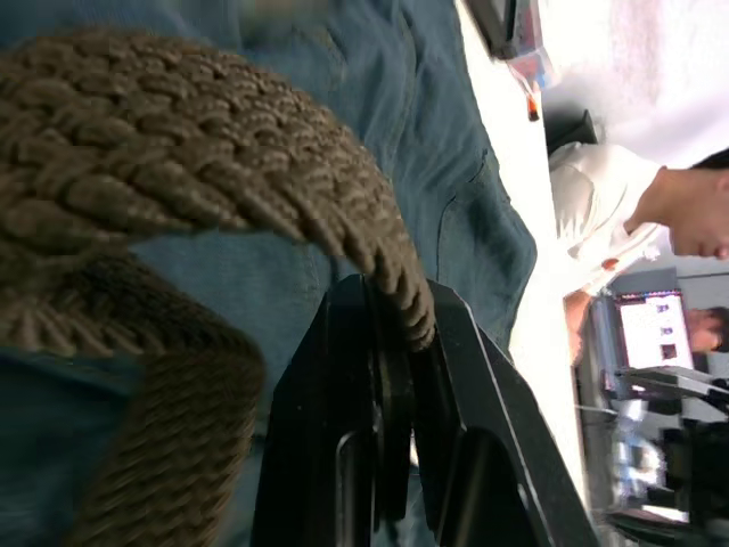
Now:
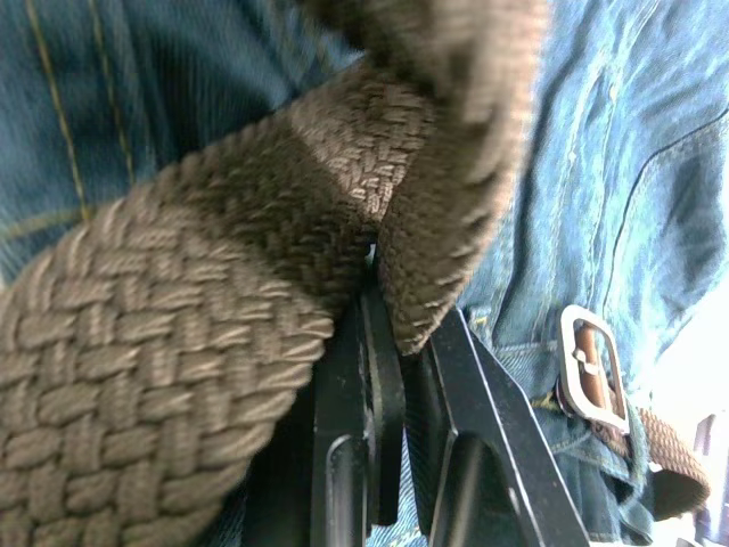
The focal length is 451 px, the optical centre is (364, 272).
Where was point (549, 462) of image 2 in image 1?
on the gripper
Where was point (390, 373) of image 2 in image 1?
on the gripper
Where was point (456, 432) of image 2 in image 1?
moved
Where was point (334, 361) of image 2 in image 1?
on the gripper
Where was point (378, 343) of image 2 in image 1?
on the gripper
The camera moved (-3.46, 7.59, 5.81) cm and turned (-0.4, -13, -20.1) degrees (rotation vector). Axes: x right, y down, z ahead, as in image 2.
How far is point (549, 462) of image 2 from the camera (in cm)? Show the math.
Same point in image 1: it moves with the camera, so can't triangulate
Depth ≈ 5.8 cm
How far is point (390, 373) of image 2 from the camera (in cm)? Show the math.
Same point in image 1: it moves with the camera, so can't triangulate
Depth ≈ 6.2 cm
